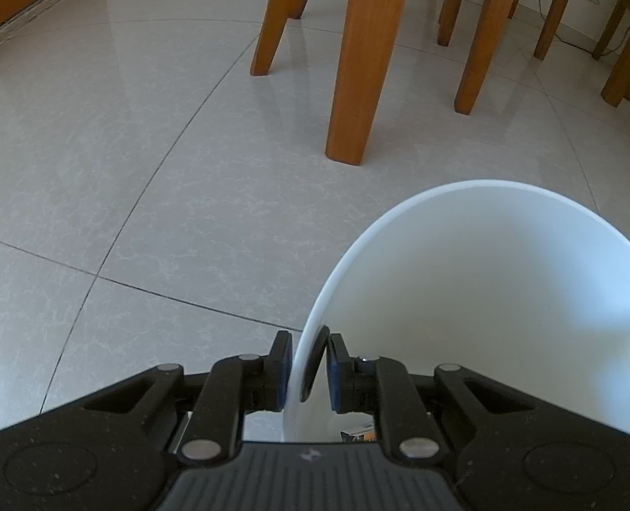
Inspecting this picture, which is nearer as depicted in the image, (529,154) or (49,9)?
(529,154)

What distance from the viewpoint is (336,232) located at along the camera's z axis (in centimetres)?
47.3

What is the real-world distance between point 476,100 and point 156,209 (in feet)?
2.188

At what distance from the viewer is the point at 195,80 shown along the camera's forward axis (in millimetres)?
641

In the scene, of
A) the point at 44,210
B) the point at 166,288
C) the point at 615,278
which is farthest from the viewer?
the point at 44,210

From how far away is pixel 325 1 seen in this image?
36.92 inches

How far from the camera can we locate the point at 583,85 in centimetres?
89.9

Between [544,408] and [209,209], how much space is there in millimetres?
460

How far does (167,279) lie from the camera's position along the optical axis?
1.361ft

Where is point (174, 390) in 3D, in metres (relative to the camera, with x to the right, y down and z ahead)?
(-0.035, 0.033, 0.082)

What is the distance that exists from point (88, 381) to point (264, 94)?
0.543 m

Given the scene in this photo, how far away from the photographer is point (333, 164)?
21.22 inches

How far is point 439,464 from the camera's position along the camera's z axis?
57mm

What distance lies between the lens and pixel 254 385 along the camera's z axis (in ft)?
0.323

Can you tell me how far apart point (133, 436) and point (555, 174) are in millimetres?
764

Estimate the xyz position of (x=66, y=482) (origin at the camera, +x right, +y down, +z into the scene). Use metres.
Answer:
(-0.042, 0.039, 0.044)

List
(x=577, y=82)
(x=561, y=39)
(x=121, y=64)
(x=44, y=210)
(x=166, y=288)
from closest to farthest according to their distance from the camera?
(x=166, y=288) → (x=44, y=210) → (x=121, y=64) → (x=577, y=82) → (x=561, y=39)

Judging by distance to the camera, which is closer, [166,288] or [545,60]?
[166,288]

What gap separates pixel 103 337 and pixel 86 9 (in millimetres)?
1251

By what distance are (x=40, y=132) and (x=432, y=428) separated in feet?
2.570

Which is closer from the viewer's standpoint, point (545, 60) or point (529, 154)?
point (529, 154)

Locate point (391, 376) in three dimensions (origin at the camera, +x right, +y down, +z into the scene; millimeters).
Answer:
(19, 30, 88)

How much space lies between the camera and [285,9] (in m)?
0.553
